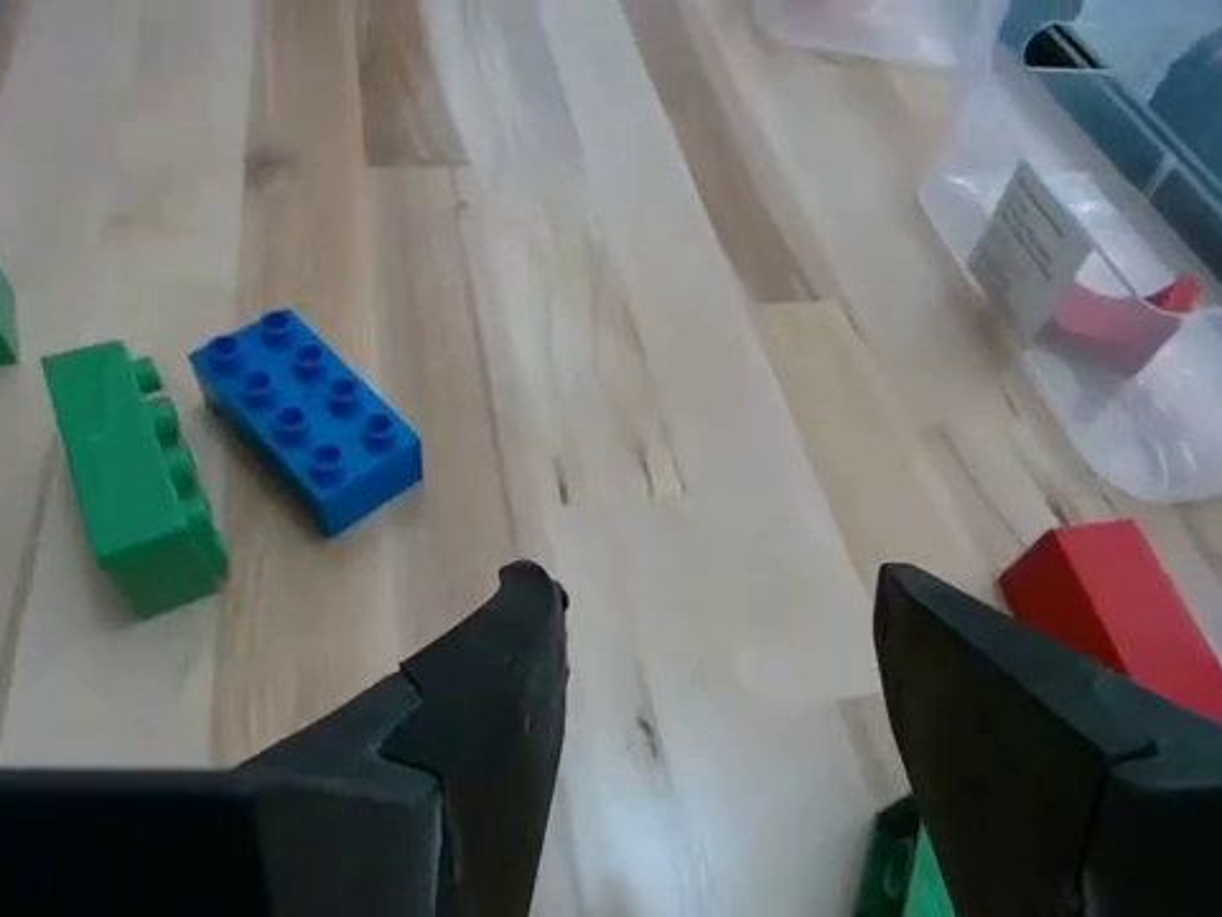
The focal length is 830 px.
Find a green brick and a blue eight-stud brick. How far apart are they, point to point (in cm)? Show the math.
Green brick: pixel (133, 477), depth ≈ 19.2 cm
Blue eight-stud brick: pixel (304, 419), depth ≈ 22.1 cm
Difference across the image ≈ 3.3 cm
Depth difference = 22.1 - 19.2 = 2.9 cm
Total distance = √(difference across the image² + depth difference²) = √(3.3² + 2.9²) = 4.4 cm
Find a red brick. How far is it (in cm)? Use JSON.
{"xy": [1118, 620], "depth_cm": 21.5}
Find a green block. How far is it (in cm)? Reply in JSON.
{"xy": [902, 864], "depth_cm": 18.2}
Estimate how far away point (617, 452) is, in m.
0.257
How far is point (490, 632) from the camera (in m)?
0.084
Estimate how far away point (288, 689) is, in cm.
19.9
